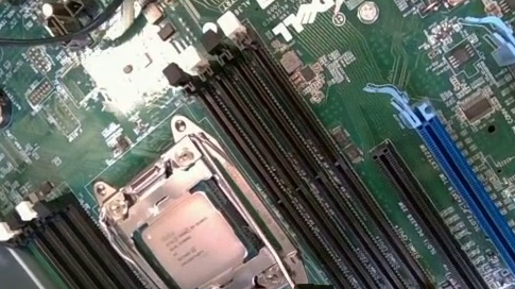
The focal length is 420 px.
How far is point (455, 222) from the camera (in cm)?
17.9
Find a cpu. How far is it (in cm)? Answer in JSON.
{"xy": [188, 240], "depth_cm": 19.8}
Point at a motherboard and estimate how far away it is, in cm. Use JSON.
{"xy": [367, 62], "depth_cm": 16.8}
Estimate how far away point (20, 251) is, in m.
0.224
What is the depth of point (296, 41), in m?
0.172
